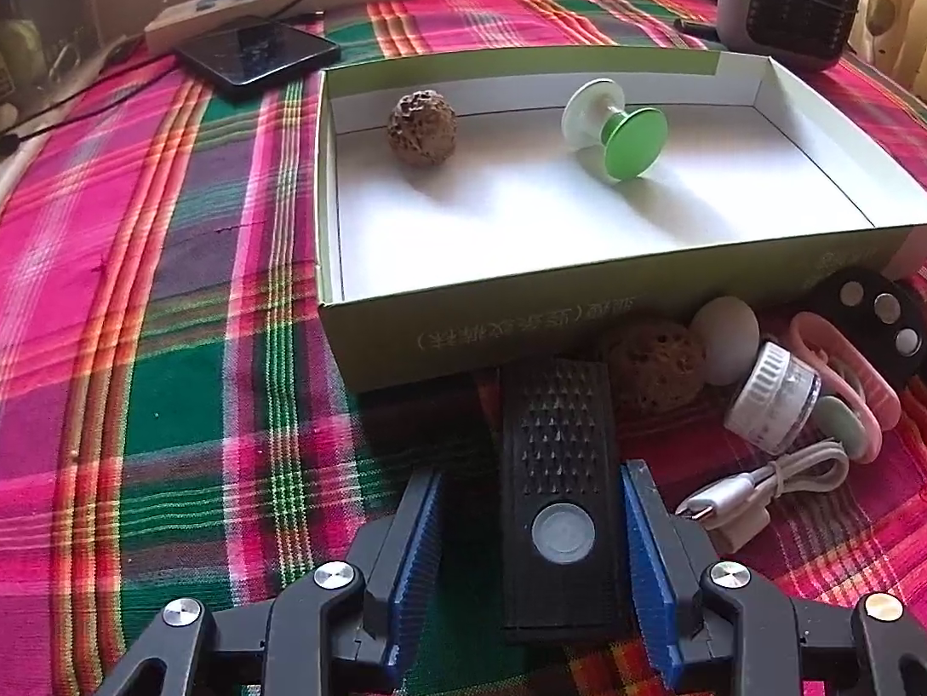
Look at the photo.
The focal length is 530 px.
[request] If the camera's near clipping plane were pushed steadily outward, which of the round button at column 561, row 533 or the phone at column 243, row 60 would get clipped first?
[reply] the round button
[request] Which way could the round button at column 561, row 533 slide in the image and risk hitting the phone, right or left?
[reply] left
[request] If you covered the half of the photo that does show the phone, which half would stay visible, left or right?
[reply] right
